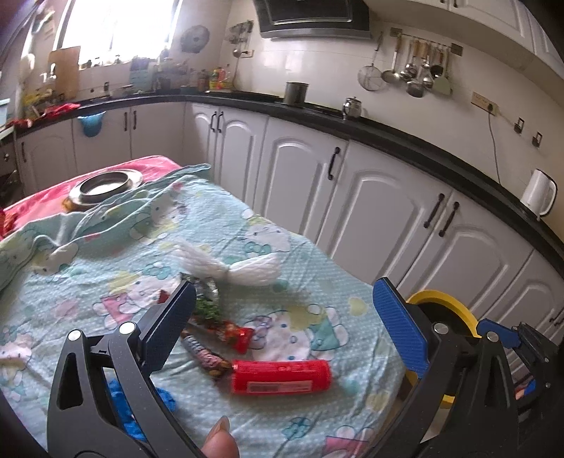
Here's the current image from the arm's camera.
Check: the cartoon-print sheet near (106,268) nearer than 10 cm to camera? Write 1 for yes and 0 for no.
0
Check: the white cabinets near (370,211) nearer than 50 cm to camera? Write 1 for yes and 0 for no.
0
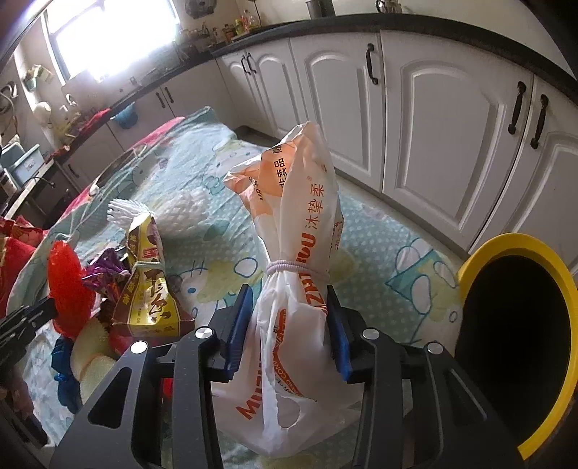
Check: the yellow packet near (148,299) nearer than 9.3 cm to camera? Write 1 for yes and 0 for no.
0
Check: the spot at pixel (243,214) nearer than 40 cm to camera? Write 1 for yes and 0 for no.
1
